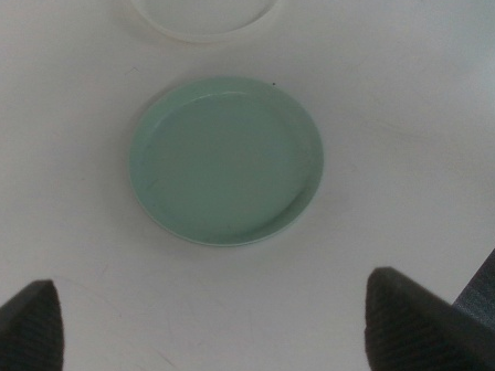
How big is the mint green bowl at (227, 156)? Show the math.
True span: about 19.0 cm
Opposite edges: (129, 161), (322, 161)
Span in the image = 322 - 129 = 193 px
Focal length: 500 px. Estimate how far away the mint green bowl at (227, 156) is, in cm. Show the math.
Depth = focal length * true span / span in the image = 500 * 19.0 / 193 = 49.2 cm
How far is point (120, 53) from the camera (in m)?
0.599
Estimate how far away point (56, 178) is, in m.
0.514
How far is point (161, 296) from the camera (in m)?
0.444
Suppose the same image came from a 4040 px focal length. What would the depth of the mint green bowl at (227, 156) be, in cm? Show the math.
Depth = focal length * true span / span in the image = 4040 * 19.0 / 193 = 397.7 cm
